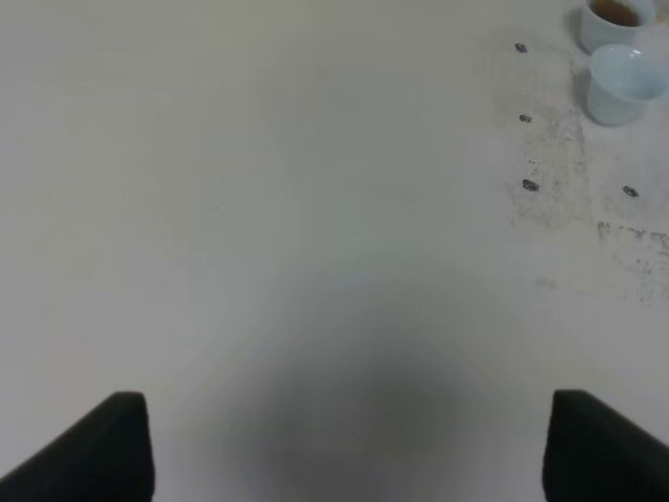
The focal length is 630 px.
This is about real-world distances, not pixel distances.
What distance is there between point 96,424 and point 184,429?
0.794 ft

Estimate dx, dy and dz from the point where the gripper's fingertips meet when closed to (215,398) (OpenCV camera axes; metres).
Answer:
(-0.071, 0.048, 0.220)

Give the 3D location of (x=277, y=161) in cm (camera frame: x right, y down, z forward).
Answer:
(-4.3, -6.4, 43.6)

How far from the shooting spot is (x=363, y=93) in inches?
18.87

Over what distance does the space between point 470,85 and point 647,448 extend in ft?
1.419

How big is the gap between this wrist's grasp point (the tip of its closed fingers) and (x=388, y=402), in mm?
235

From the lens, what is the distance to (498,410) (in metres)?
0.356

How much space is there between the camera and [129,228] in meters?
0.396

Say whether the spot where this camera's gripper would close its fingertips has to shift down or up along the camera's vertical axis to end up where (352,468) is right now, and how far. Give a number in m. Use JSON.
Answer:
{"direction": "down", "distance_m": 0.081}

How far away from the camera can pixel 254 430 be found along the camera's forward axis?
337 mm

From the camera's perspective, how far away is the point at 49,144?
424 millimetres

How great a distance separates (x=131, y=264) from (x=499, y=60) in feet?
1.074

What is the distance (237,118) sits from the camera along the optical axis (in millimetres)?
453

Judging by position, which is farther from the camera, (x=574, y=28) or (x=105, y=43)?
(x=574, y=28)

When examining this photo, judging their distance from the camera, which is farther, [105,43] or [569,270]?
[105,43]

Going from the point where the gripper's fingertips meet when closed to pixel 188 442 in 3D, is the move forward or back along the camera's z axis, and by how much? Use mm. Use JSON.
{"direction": "forward", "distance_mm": 206}

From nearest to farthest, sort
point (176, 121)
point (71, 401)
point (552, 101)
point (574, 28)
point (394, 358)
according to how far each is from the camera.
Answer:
point (71, 401) < point (394, 358) < point (176, 121) < point (552, 101) < point (574, 28)

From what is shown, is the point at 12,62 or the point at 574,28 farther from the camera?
the point at 574,28

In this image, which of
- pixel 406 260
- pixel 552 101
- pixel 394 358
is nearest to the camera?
pixel 394 358

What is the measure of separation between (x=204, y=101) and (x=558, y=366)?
0.298 metres

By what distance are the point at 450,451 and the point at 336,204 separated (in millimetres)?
172

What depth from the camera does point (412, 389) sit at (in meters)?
0.358

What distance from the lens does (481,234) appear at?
0.421 meters

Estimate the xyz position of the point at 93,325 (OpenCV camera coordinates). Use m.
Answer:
(-0.139, 0.040, 0.359)

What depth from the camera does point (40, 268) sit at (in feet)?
1.232

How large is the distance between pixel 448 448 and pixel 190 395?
14.2cm

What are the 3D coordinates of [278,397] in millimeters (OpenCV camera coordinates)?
(-34, 78, 347)
